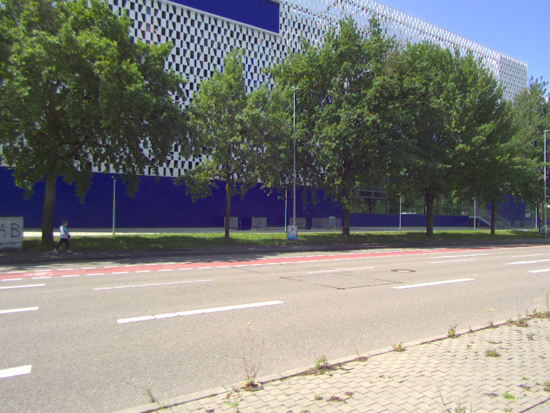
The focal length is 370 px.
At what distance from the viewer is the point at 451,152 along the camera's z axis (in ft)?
93.6

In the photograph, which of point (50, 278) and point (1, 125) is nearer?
point (50, 278)

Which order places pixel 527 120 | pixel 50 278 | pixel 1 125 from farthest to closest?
pixel 527 120, pixel 1 125, pixel 50 278

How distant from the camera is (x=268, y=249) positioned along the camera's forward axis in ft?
68.0

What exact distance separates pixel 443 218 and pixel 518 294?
179 feet

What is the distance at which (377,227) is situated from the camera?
42585 mm

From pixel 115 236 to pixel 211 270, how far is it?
48.5ft

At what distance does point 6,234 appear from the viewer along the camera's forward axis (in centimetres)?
1716

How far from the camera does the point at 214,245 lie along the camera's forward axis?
2115cm

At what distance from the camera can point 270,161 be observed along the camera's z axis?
26304 mm

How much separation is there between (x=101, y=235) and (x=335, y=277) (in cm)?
1875

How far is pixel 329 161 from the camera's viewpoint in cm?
2812

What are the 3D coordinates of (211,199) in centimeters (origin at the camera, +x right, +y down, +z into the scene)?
(-651, -72, 3804)

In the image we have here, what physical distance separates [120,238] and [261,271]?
1455 cm

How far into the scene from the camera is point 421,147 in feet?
95.5

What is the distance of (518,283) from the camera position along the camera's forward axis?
8762 millimetres

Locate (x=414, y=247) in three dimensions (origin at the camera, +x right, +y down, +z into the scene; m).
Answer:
(8.49, 2.39, 22.91)

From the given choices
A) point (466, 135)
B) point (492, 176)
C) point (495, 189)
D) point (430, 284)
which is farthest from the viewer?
point (495, 189)

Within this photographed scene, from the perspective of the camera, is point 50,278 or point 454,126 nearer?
point 50,278

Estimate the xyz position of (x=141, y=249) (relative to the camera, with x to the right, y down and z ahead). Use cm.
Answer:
(-669, 207, 1854)

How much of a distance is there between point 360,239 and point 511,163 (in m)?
16.7

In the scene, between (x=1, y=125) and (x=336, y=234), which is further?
(x=336, y=234)

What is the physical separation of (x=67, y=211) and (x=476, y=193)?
36159mm
